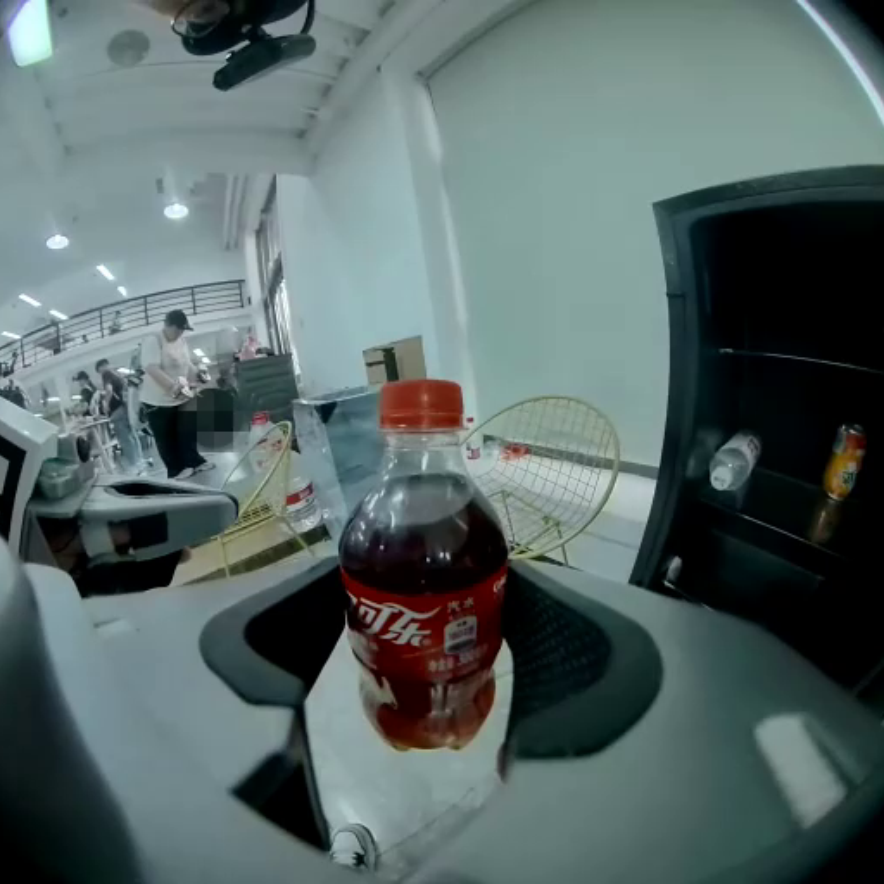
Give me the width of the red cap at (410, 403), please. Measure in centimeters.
Around 1.7 cm across.
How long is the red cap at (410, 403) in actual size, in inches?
close to 1.2 in
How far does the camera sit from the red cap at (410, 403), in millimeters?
The red cap at (410, 403) sits about 93 mm away.
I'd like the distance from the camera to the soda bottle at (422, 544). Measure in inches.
About 3.1 in from the camera.
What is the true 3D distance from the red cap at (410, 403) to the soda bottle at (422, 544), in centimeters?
Around 4.9 cm.
